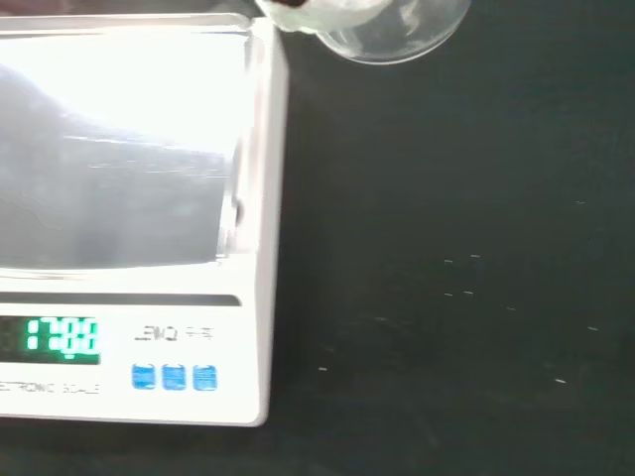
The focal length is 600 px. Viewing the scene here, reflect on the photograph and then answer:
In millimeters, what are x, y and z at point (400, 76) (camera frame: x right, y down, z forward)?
(54, -111, 414)

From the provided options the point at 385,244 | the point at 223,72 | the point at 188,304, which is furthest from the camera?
the point at 385,244

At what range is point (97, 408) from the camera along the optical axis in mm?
321

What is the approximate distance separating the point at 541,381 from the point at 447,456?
0.212ft

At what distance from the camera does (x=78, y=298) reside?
0.32 metres

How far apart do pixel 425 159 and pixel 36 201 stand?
0.23 metres

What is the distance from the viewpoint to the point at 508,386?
328 millimetres

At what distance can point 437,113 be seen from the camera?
1.310ft

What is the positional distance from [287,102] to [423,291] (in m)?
0.16

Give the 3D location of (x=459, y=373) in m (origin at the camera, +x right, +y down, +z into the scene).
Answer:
(0.076, 0.074, 0.333)

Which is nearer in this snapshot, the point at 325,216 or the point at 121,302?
the point at 121,302

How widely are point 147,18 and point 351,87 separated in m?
0.14

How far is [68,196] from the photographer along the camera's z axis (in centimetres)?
31.9

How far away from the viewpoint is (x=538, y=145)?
384 millimetres

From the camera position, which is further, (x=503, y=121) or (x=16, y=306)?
(x=503, y=121)

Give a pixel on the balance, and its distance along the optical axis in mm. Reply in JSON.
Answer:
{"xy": [139, 227], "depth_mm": 308}

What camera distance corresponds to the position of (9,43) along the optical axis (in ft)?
1.16

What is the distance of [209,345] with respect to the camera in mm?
310
